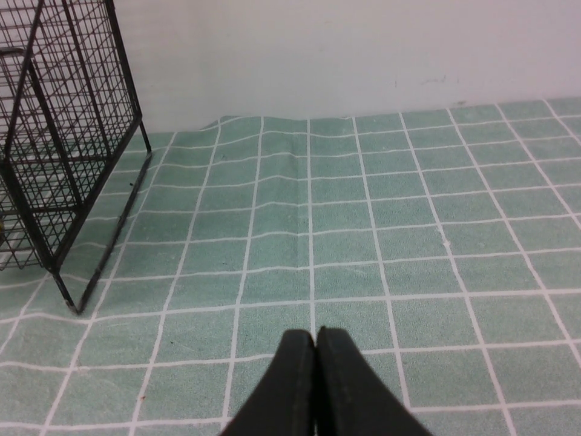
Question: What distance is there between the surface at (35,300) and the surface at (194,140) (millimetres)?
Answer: It comes to 227 mm.

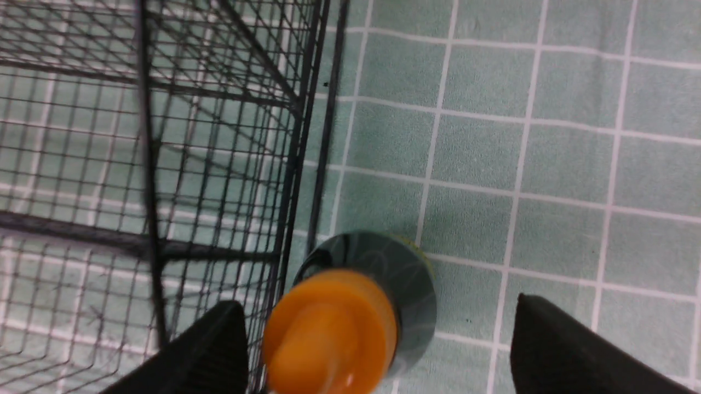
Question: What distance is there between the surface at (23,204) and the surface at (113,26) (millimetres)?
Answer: It comes to 127 mm.

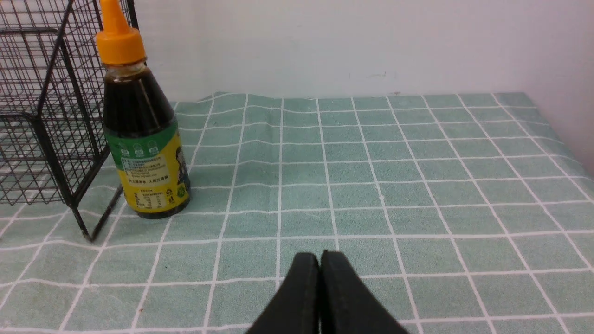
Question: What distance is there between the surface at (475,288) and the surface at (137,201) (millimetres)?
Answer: It comes to 336 mm.

